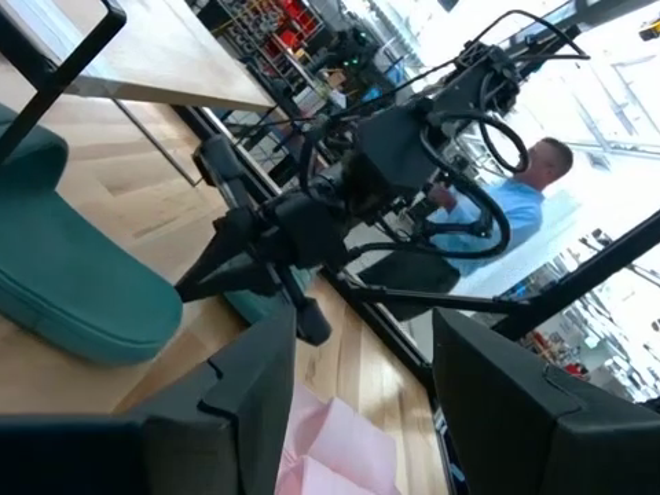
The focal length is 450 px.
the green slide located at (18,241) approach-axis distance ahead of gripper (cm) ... 13.4
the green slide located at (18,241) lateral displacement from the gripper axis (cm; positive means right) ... -18.4
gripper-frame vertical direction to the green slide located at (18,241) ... down
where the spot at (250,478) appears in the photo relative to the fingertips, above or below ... below
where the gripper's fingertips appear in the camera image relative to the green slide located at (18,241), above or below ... below
